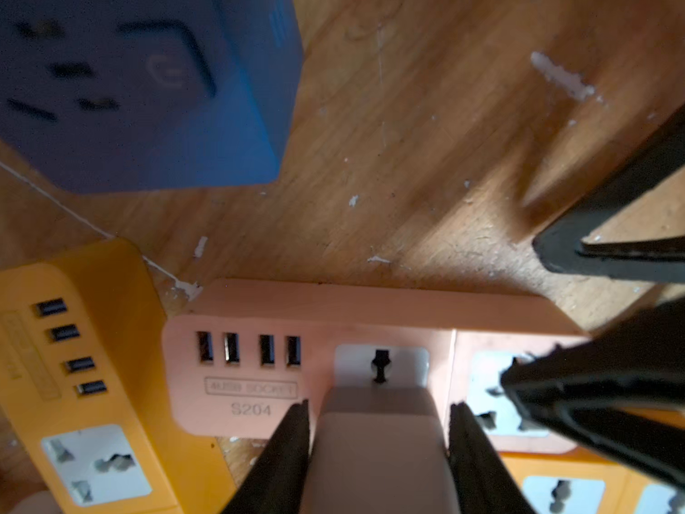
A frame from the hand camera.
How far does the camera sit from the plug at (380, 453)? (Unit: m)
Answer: 0.079
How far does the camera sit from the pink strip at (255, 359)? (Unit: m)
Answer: 0.112
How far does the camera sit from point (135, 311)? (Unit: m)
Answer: 0.129
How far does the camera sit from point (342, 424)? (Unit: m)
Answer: 0.087
